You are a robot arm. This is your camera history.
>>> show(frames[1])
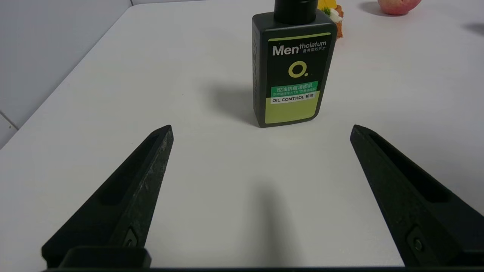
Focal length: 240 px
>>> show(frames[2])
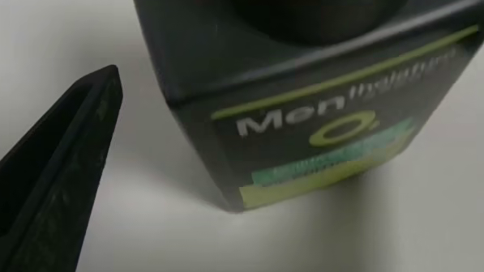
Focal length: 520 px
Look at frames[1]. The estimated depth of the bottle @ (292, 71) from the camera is 204 mm.
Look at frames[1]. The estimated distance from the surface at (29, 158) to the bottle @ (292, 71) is 270 mm.
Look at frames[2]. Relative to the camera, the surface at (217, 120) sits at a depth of 89 mm.
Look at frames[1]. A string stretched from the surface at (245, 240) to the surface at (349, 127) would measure 154 mm.
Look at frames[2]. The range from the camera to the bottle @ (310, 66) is 82 mm.
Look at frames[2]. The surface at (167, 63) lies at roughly 83 mm from the camera.
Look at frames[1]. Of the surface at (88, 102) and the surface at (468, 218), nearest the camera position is the surface at (468, 218).
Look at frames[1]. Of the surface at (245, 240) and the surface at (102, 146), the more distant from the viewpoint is the surface at (102, 146).
